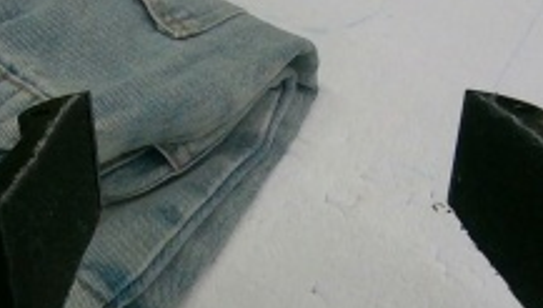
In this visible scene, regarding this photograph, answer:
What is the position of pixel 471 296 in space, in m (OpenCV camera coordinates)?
(0.069, 0.050, 0.194)

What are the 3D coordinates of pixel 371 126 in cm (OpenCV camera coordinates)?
(4.4, -1.2, 24.4)

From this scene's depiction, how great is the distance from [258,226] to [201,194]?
27mm

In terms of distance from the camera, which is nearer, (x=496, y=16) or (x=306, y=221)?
(x=306, y=221)

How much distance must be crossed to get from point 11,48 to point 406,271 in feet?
0.527

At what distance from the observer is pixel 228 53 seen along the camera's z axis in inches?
8.19

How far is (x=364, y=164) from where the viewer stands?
23.0cm

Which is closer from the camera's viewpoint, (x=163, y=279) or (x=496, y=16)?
(x=163, y=279)

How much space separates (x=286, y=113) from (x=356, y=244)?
62mm

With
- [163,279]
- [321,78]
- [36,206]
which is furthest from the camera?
[321,78]

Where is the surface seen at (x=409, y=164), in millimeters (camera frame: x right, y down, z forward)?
(57, 4, 231)

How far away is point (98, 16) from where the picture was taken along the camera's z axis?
200mm

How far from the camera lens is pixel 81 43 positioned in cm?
19.1

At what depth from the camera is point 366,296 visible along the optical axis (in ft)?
0.632

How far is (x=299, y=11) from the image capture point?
296mm

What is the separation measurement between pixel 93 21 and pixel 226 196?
0.082 meters

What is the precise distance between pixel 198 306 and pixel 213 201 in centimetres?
3.8

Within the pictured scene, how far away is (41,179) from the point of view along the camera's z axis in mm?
83

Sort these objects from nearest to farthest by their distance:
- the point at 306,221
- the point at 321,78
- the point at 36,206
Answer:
the point at 36,206 < the point at 306,221 < the point at 321,78

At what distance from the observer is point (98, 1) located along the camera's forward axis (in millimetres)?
204

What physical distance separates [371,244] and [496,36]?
0.144m

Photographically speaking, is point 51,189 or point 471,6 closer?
point 51,189

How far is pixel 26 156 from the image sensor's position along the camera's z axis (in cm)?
8.2
